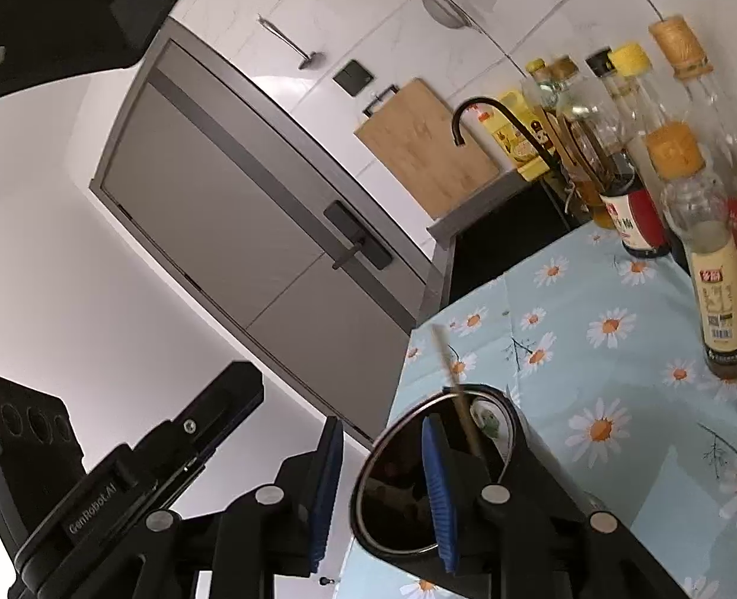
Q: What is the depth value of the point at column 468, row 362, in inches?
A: That's 19.9in.
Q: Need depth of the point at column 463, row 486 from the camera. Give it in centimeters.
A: It's roughly 7.9cm from the lens.
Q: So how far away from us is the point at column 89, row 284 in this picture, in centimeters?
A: Its depth is about 123.6cm.
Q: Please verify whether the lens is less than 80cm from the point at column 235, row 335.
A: no
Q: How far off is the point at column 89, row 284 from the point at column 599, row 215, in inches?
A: ~68.2in
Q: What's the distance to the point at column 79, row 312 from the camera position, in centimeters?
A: The camera is 114.7cm from the point at column 79, row 312.
